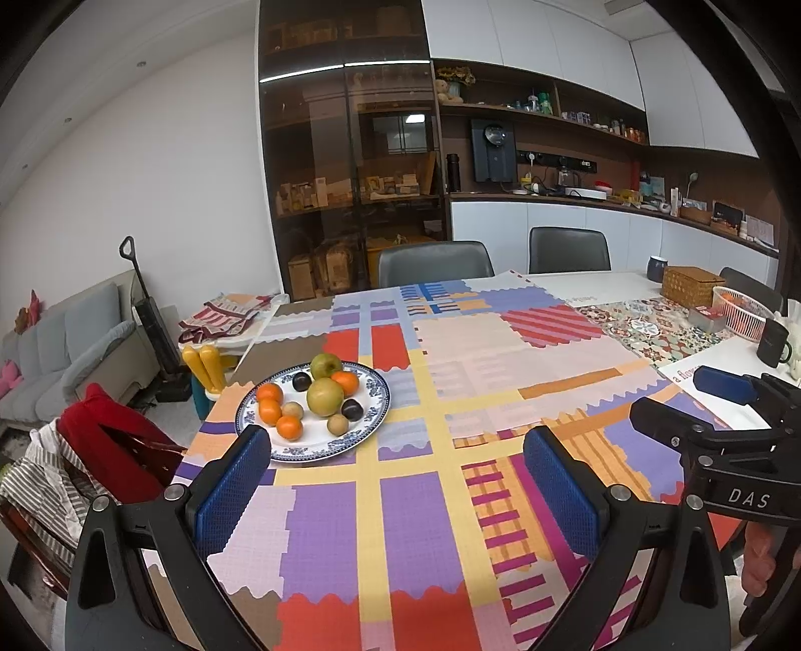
Compared with the dark mug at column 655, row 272, does the green fruit at column 324, row 396 have more room between it and the photo's bottom edge?
No.

True or false: from the camera, it is false that the green fruit at column 324, row 396 is right of the dark mug?
True.

Which of the dark mug or the green fruit at column 324, row 396 would a ball rolled straight from the camera at constant speed take longer to hit, if aimed at each in turn?
The dark mug.

If you stood behind the lens, would the green fruit at column 324, row 396 be on your right compared to the dark mug?
No.

A robot ignoring depth compares the image sizes of the green fruit at column 324, row 396 and the dark mug. Would it overestimate or underestimate the true size of the dark mug relative to the green fruit at column 324, row 396?
Underestimate.

